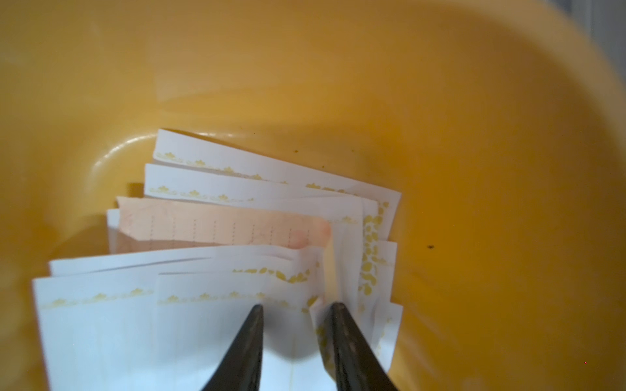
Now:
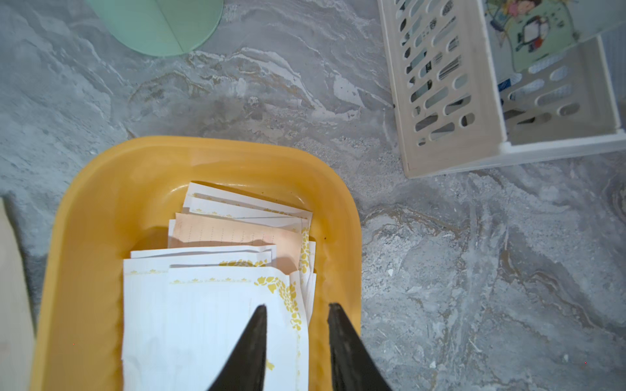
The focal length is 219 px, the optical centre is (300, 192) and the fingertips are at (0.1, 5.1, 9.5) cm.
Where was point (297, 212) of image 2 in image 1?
[360, 189]
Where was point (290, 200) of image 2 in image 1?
[350, 167]
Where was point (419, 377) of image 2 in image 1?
out of view
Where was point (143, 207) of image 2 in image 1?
[52, 185]
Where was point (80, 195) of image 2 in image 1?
out of view
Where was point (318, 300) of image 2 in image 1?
[401, 348]
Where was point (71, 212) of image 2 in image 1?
out of view
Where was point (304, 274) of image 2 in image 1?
[367, 298]
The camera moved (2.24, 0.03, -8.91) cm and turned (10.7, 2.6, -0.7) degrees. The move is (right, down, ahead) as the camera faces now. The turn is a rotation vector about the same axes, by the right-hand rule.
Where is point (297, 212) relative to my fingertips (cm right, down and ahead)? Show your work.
In image 1: (360, 189)
Lens distortion: small
Without the rotation = (360, 189) rotated by (-10.7, -2.6, 0.7) degrees = (350, 231)
Disparity in x = 350 - 297 = 53 px
Pixels from centre = 350 - 300 = 50 px
Depth = (focal length * move right - pixels from centre * move ahead) / disparity = (219 * 2.24 - 50 * (-8.91)) / 53 = (490.56 - (-445.5)) / 53 = 936.06 / 53 = 17.7 cm
Right of the camera = (x - centre x) * depth / focal length = (297 - 300) * 17.7 / 219 = -0.2 cm
Down from the camera = (y - centre y) * depth / focal length = (212 - 192) * 17.7 / 219 = 1.6 cm
Offset = (right, down, depth) - fingertips = (-0.2, 1.6, 17.7) - (0.1, 5.1, 9.5) = (-0.3, -3.5, 8.2) cm
Would closing now pinch that exact spot? no
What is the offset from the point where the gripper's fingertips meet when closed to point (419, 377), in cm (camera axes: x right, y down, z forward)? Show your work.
In image 1: out of view, so can't triangulate
Depth ≈ 19.4 cm
Right of the camera ≈ 10.6 cm
Down from the camera ≈ 15.3 cm
Offset = (right, down, depth) - fingertips = (10.6, 15.3, 19.4) - (0.1, 5.1, 9.5) = (10.5, 10.2, 9.9) cm
Would closing now pinch that exact spot? no
